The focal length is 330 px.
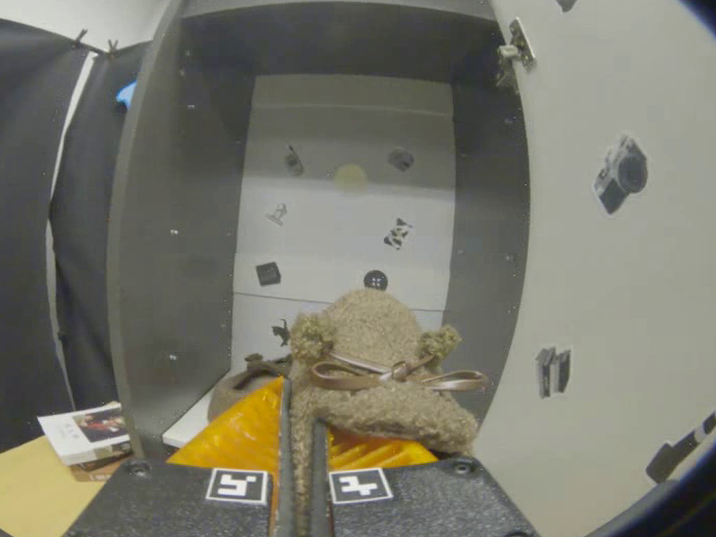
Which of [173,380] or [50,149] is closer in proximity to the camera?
[173,380]

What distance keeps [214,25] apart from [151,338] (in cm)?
44.9

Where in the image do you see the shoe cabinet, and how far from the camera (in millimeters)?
[173, 215], 315 millimeters

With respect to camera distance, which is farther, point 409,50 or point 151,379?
point 409,50

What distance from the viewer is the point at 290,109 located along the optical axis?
49.7cm

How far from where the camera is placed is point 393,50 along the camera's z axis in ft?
1.265

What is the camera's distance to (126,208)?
231mm

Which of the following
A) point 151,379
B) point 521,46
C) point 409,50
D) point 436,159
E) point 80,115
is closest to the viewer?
point 521,46

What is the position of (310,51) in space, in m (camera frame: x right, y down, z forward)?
(-0.055, -0.378, 0.399)

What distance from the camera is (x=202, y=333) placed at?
1.364 ft

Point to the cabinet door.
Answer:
(645,267)

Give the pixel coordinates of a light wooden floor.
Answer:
(18,490)

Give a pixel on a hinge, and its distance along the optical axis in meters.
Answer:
(516, 47), 0.222 meters

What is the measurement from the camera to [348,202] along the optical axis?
52.2cm

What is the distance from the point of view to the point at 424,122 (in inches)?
19.66

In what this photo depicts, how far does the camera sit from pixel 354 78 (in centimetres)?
48.6

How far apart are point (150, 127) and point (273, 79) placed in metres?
0.340

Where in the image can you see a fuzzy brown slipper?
[383, 367]

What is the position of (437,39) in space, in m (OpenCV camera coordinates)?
(0.130, -0.345, 0.332)

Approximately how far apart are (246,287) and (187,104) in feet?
1.141

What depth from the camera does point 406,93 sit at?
489 millimetres

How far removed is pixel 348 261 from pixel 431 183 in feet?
0.655

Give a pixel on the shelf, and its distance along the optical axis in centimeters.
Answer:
(189, 426), 32.0 centimeters
